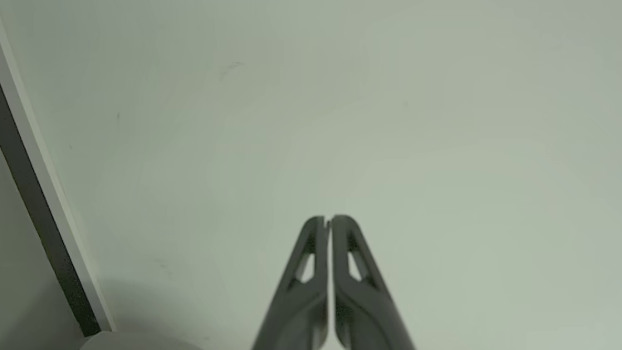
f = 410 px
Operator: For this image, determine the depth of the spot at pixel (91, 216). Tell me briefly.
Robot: About 69.4 centimeters.
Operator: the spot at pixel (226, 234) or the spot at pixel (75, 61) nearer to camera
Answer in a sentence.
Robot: It's the spot at pixel (75, 61).
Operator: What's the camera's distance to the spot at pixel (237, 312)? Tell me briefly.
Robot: Roughly 79.1 centimeters.
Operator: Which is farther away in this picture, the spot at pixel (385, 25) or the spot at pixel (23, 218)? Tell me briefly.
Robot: Farther: the spot at pixel (23, 218)
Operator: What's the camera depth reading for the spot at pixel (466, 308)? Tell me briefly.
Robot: About 76.0 centimeters from the camera.
